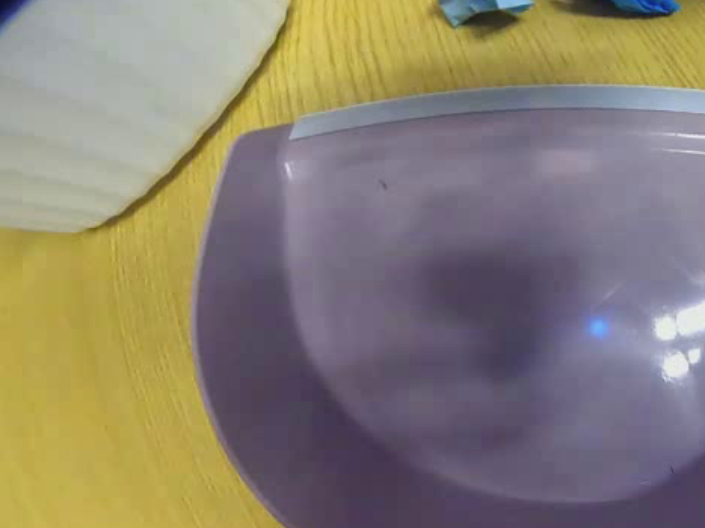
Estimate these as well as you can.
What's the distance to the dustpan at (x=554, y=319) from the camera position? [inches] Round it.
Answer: The camera is 5 in from the dustpan at (x=554, y=319).
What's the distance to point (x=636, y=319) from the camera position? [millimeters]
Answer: Around 124 mm.
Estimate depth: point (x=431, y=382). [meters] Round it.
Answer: Its depth is about 0.14 m.
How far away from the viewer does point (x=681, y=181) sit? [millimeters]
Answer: 125 mm or so.
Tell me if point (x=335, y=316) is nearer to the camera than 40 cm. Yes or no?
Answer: yes
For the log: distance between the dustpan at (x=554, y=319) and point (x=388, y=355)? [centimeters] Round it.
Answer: Estimated: 5 cm.
